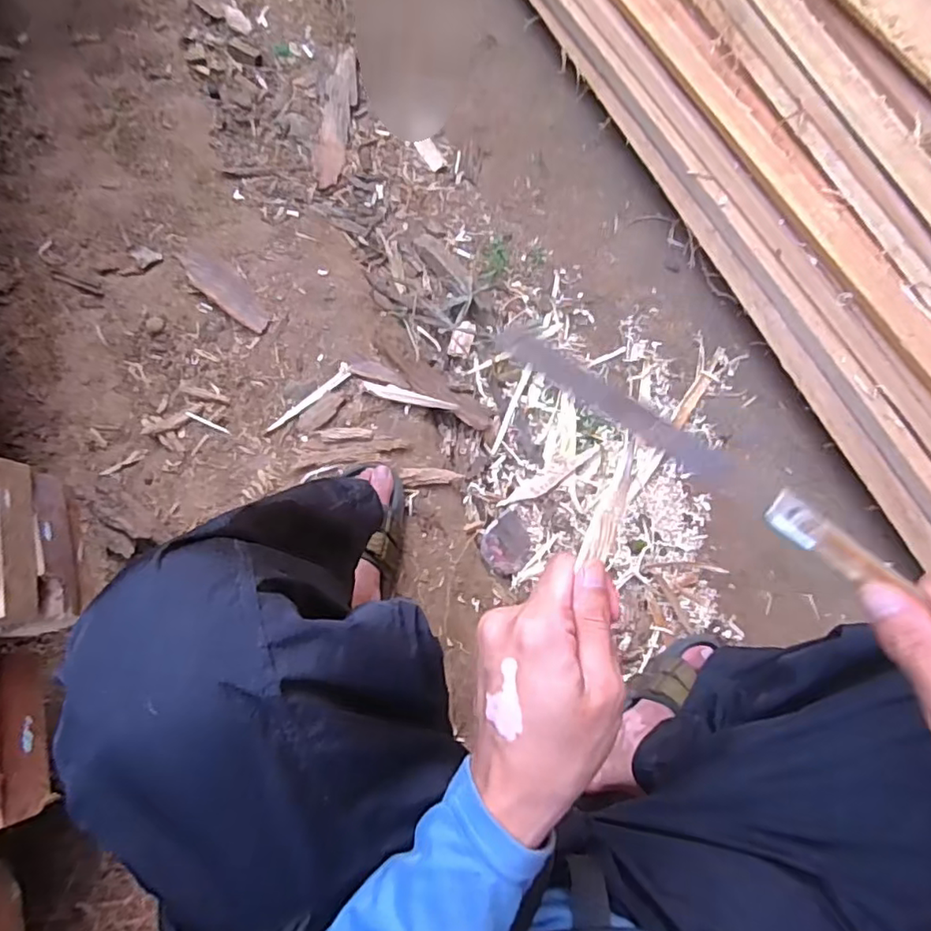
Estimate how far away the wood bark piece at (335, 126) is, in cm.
100.5
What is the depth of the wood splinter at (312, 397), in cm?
79.9
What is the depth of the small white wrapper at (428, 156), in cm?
100.3
